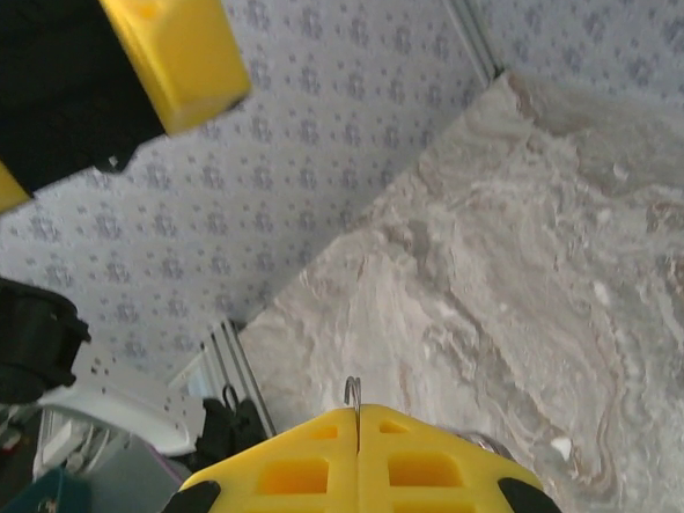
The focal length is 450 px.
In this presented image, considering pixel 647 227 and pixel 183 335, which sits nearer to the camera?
pixel 647 227

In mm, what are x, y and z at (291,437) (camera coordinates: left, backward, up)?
(9, -78, -31)

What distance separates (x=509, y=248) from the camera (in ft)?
2.03

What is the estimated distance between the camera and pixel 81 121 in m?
0.16

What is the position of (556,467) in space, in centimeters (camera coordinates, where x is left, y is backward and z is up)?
(-21.5, -44.4, -21.1)

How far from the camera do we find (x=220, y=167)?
77.0cm

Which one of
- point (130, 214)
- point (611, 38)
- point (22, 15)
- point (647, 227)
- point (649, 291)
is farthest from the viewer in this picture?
point (130, 214)

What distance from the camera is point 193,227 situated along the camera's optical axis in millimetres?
801

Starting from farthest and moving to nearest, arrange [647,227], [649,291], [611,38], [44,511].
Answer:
[44,511] > [611,38] > [647,227] > [649,291]

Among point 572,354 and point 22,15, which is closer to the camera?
point 22,15

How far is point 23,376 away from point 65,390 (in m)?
0.04

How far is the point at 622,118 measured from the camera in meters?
0.63

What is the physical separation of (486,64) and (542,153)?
0.966ft

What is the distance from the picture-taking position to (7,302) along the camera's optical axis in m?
0.41

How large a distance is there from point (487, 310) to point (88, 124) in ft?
1.72

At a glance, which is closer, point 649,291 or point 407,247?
point 649,291

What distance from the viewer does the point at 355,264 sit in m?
0.79

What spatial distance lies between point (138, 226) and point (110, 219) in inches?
1.69

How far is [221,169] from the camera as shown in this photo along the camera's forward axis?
77.3 cm

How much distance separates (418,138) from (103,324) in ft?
2.27

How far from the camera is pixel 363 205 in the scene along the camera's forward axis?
93.4cm

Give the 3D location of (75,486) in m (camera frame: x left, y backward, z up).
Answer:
(0.493, -0.838, -0.427)

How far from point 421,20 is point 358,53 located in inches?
5.27
